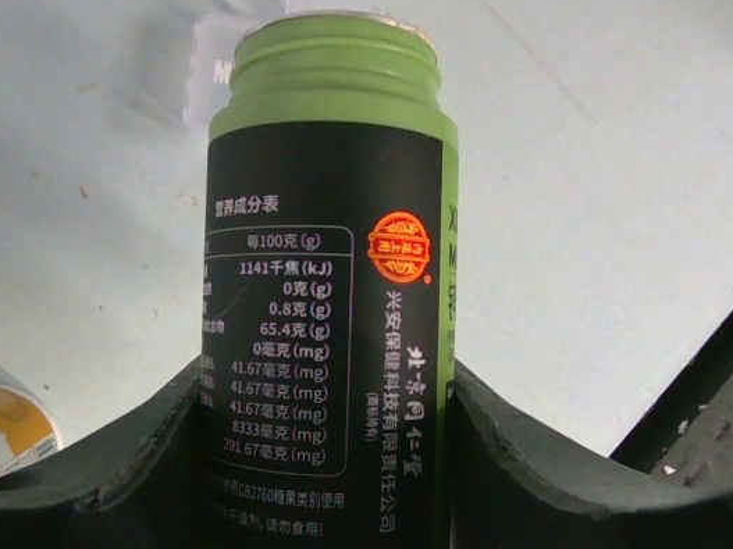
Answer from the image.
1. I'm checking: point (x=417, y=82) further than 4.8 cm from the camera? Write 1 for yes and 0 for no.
1
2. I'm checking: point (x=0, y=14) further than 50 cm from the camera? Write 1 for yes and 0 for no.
0
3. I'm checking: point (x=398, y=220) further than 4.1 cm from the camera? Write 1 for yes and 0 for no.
1
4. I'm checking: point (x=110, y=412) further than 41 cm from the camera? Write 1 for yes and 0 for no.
0
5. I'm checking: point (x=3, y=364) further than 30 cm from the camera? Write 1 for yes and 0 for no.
0
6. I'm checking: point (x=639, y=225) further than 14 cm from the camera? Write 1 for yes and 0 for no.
1
